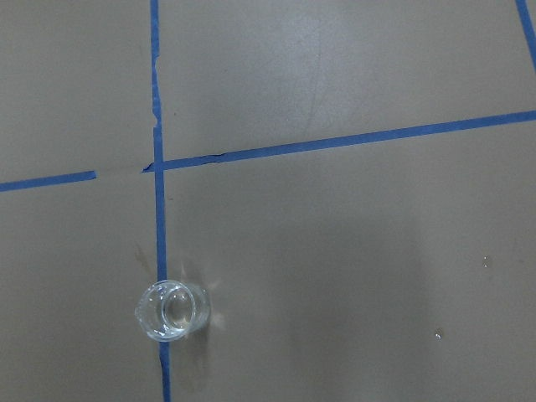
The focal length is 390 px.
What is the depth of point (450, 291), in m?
0.356
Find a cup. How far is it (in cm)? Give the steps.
Position in the image: (172, 310)
Edges: (140, 323), (206, 292)
Span in pixels = √((206 − 140)² + (323 − 292)²) = 73 px
Physical span ≈ 7.1 cm
Distance = focal length × physical span ÷ span in pixels = 390 × 7.1 ÷ 73 = 37.9 cm
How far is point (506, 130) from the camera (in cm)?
38.1
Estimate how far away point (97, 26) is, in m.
0.462
